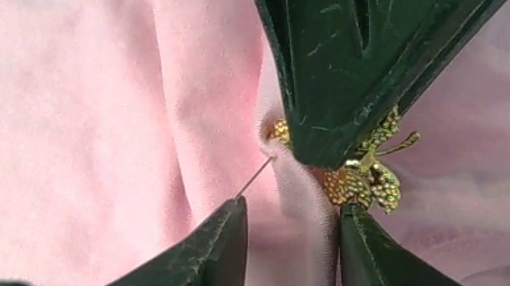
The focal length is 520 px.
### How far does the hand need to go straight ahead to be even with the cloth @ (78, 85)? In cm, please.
6.3 cm

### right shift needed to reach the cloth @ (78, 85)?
No

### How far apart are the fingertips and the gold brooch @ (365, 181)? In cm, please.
2.8 cm

